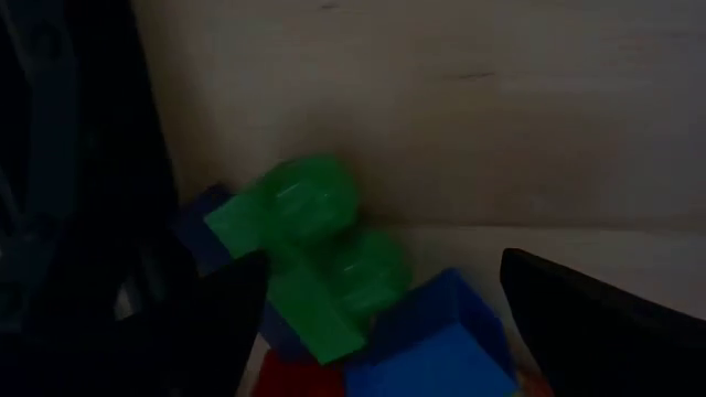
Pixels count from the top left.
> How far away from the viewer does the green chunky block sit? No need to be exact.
0.12 m
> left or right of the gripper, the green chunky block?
Left
